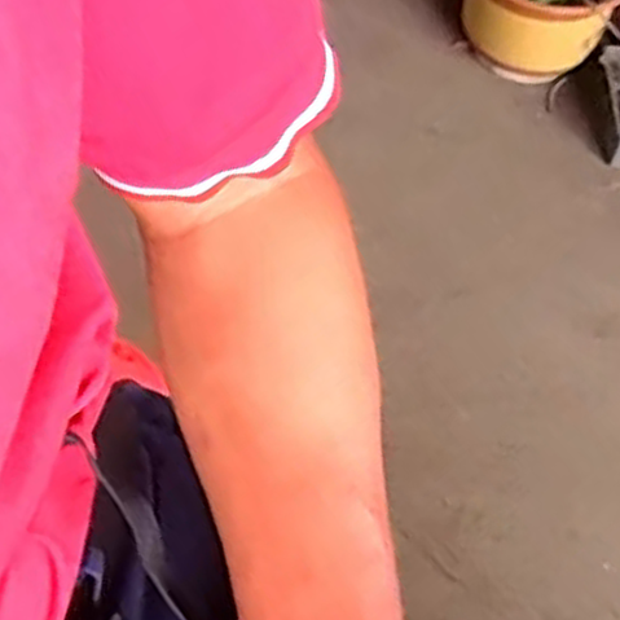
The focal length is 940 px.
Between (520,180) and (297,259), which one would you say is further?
(520,180)

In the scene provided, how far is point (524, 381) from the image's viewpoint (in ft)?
4.053

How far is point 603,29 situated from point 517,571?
0.881 m

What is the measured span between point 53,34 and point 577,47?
1.383 m

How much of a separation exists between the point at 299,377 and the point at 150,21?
0.144 metres

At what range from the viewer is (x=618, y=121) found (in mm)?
1441

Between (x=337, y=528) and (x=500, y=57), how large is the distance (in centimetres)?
134.5

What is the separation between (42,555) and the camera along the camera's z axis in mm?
356

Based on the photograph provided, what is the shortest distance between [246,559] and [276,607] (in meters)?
0.024

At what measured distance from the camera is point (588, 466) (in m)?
1.146

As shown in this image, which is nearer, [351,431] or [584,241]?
[351,431]

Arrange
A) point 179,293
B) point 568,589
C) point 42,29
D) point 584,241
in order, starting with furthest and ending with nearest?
point 584,241 → point 568,589 → point 179,293 → point 42,29

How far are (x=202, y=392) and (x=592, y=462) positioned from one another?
87.0 cm

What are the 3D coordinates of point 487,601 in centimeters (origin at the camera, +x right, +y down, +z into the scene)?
(20.4, 33.5, 105.6)

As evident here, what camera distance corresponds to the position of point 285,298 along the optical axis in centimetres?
38.1

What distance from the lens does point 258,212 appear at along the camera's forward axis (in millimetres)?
388

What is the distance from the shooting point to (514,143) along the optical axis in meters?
1.536

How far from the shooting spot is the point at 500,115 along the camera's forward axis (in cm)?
156.8

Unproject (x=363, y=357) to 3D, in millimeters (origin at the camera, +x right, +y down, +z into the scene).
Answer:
(22, 20, 393)

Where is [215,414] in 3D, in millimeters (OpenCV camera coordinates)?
(-39, 43, 387)

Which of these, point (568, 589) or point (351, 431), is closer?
point (351, 431)

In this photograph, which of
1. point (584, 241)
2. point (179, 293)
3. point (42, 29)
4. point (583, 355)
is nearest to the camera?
point (42, 29)

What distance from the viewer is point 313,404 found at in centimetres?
37.6
